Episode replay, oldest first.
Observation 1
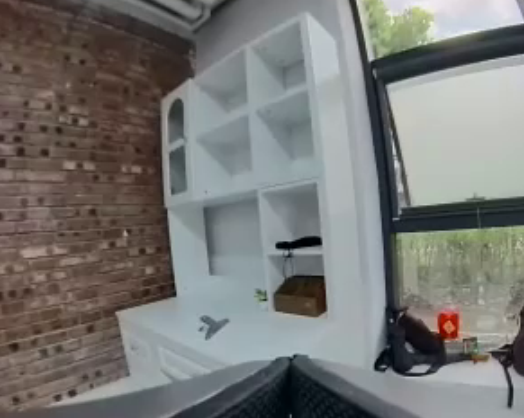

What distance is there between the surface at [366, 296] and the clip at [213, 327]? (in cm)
62.4 cm
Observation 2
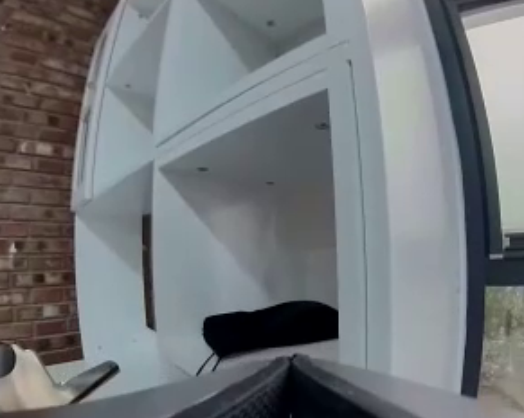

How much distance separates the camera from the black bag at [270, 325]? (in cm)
32.1 cm
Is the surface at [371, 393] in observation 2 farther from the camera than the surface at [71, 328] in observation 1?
no
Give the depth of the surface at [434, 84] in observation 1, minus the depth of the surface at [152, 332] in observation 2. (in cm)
31.0 cm
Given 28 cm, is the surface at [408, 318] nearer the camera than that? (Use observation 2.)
yes
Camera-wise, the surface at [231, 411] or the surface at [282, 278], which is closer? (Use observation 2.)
the surface at [231, 411]
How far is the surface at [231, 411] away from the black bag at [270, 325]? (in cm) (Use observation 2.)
26.7 cm
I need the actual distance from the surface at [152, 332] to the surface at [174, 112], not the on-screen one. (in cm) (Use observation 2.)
82.2 cm
